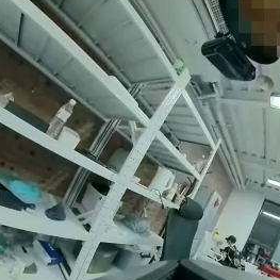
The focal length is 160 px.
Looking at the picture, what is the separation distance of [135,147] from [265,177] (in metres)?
4.003

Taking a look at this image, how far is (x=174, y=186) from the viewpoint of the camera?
153.4cm

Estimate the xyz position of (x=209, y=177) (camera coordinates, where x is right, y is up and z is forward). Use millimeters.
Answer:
(1464, -764, 3129)

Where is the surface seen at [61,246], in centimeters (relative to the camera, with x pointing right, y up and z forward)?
(-75.4, -90.3, 120.8)

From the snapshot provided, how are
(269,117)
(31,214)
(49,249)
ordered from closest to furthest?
(31,214)
(49,249)
(269,117)

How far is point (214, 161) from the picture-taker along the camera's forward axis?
10.481 feet

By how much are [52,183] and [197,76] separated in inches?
79.59

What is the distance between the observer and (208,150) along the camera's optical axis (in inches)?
113.86

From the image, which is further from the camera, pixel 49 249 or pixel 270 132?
pixel 270 132

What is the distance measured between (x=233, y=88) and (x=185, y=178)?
1.505 meters

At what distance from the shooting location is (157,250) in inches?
57.37

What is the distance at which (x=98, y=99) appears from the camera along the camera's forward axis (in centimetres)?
119.9

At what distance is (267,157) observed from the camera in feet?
8.765

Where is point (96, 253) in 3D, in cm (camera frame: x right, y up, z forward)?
(-36.7, -83.1, 102.1)

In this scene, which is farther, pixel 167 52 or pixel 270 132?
pixel 270 132

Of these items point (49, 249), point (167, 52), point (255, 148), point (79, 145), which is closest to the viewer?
point (49, 249)

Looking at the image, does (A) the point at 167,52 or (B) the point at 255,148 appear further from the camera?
(B) the point at 255,148

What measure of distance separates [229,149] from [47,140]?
2.981 metres

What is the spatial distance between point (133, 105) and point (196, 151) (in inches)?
78.00

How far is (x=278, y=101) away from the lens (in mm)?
1311

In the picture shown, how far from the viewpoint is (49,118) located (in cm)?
127.9

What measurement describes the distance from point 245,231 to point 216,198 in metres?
2.677

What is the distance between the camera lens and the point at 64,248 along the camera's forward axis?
1.192m
